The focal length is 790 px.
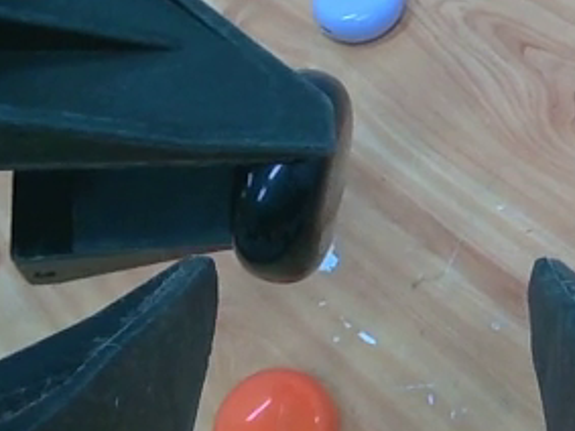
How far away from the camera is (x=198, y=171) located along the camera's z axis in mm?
212

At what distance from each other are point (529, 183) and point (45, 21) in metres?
0.252

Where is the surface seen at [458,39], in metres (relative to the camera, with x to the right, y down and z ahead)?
(0.089, -0.092, 0.403)

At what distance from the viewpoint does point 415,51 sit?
407mm

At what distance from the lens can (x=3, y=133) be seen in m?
0.143

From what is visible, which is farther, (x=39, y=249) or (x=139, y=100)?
(x=39, y=249)

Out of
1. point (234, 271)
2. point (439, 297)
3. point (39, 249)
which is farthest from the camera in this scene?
point (234, 271)

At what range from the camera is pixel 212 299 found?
15.5cm

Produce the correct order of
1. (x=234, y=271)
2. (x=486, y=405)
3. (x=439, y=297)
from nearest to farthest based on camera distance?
1. (x=486, y=405)
2. (x=439, y=297)
3. (x=234, y=271)

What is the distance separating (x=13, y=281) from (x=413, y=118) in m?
0.209

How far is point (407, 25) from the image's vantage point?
417 mm

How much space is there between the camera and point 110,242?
0.677 ft

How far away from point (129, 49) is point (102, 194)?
60 mm

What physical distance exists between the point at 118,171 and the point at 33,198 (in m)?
0.022

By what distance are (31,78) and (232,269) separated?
0.224 metres

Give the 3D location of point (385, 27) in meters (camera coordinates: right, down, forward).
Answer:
(0.051, -0.099, 0.409)

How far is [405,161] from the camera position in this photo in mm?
374

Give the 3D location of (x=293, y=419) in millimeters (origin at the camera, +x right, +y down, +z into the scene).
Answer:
(3, 78, 308)

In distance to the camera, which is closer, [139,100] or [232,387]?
[139,100]

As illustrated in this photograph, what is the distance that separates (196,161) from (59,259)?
0.067 meters

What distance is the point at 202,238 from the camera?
206 mm

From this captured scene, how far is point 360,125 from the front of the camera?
39.3 cm

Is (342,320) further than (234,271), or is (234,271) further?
(234,271)
